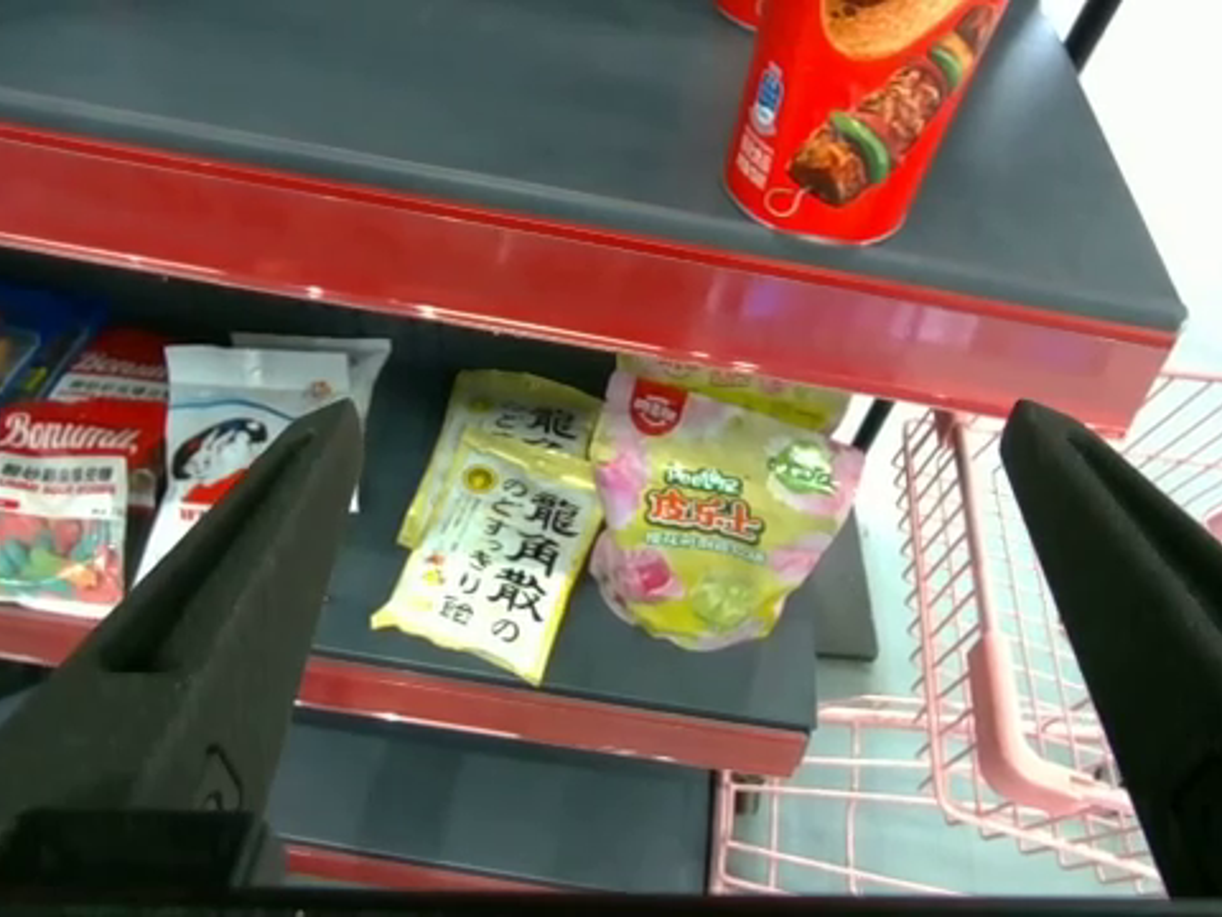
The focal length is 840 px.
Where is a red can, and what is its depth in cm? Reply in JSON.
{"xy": [851, 95], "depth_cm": 23.5}
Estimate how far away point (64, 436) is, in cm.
63.6
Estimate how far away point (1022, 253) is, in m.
0.286
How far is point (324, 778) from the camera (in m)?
0.933
